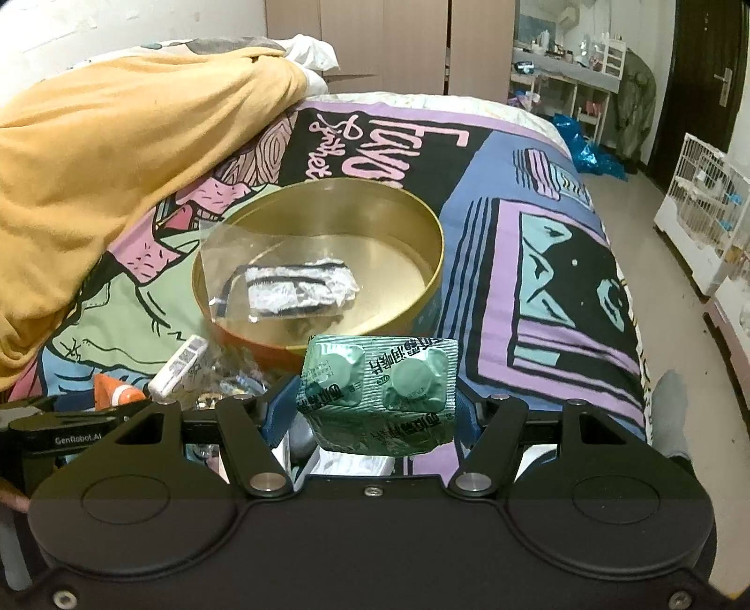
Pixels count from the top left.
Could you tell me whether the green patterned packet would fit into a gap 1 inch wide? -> no
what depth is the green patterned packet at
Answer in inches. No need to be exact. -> Its depth is about 4 inches.
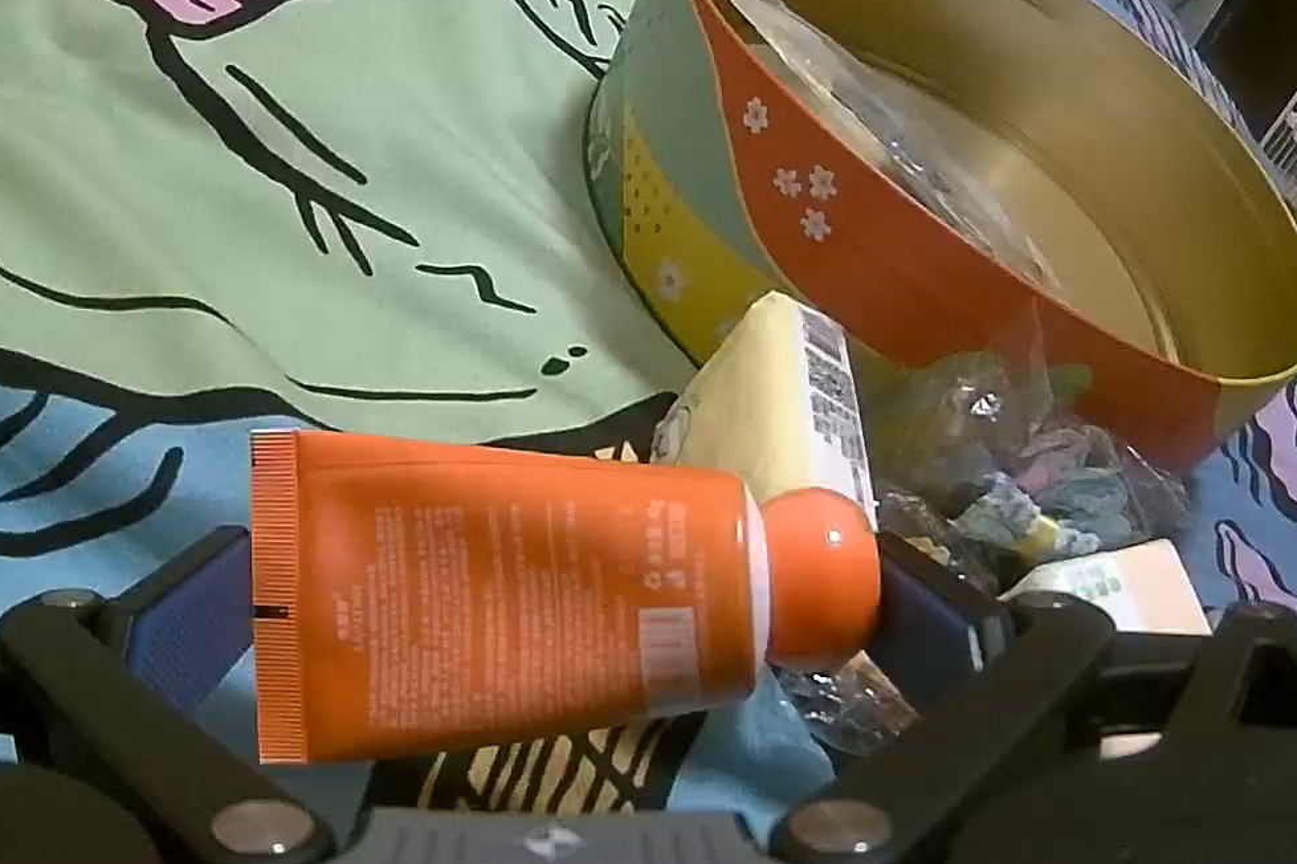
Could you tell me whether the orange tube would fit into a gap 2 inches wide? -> yes
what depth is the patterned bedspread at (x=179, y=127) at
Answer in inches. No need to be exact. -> Its depth is about 10 inches.
